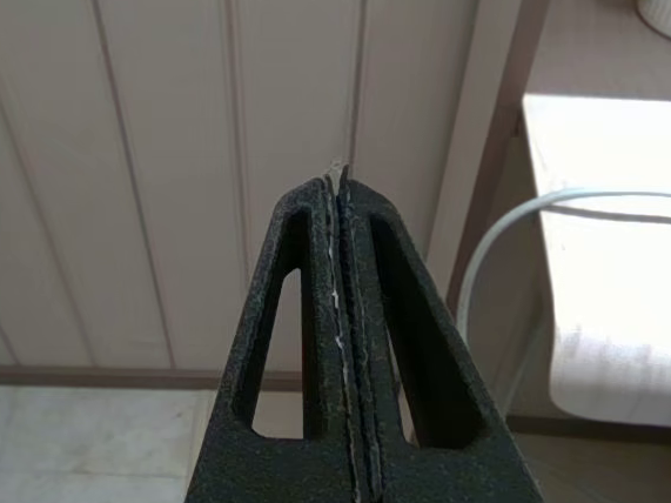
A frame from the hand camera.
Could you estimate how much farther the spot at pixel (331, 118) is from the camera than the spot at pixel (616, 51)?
The spot at pixel (331, 118) sits 8.1 in further back.
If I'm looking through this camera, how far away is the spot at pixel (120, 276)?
37.9 in, roughly.
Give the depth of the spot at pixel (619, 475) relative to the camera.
Estimated at 44.9 in.
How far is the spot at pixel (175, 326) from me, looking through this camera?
41.2 in.
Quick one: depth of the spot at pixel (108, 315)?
The camera is 40.3 in from the spot at pixel (108, 315).
